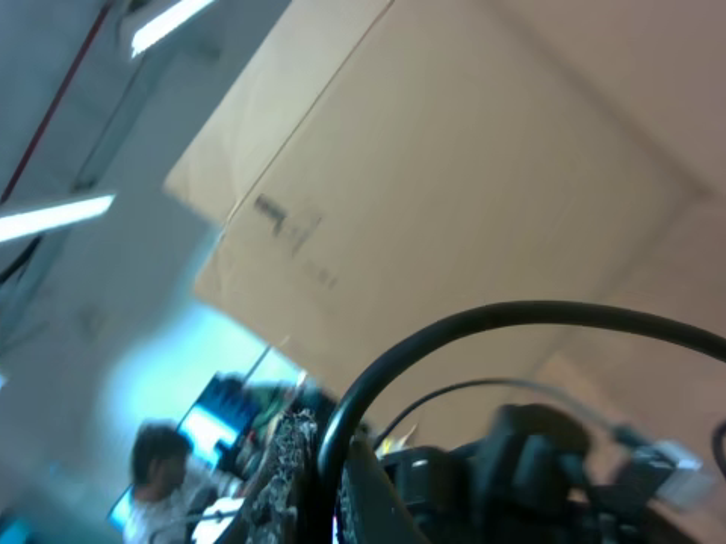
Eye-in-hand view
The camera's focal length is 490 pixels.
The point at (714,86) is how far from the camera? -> 62 centimeters
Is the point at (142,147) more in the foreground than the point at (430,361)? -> no
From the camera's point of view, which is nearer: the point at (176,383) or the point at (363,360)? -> the point at (363,360)
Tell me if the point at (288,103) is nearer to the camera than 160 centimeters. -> yes
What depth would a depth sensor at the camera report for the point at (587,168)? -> 94 centimeters
